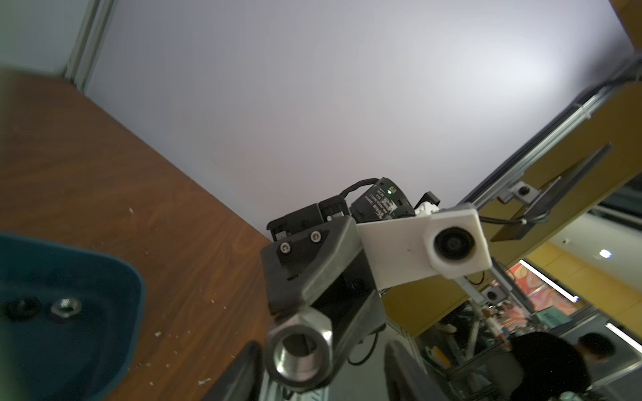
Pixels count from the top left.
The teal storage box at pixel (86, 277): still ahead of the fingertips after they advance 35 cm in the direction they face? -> No
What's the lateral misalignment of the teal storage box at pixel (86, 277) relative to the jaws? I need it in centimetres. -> Left by 28 cm
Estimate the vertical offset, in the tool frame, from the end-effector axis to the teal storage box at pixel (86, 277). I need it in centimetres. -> Down by 9 cm
